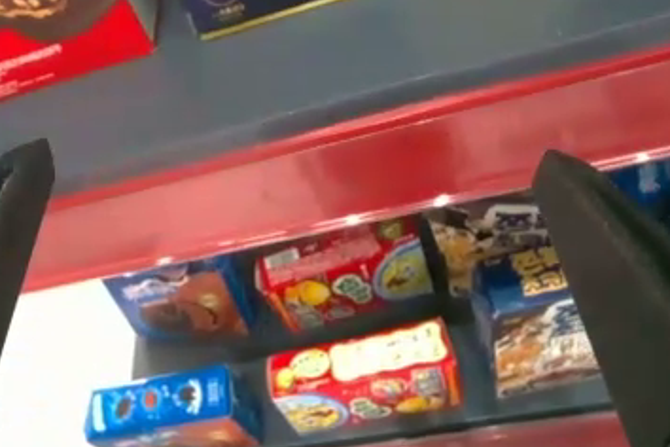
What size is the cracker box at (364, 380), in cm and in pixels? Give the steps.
Actual size ≈ 14.5 cm
Edge pixels: (273, 401), (454, 361)
Size in the image = sqrt((454 - 273)^2 + (401 - 361)^2) = 185 px
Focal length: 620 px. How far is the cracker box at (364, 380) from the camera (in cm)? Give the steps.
Depth = focal length * actual size / size in the image = 620 * 14.5 / 185 = 48.6 cm
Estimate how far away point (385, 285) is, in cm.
56.4
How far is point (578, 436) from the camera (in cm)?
49.1
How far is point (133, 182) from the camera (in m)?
0.232
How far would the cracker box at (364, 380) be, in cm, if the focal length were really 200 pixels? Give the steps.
Depth = focal length * actual size / size in the image = 200 * 14.5 / 185 = 15.7 cm
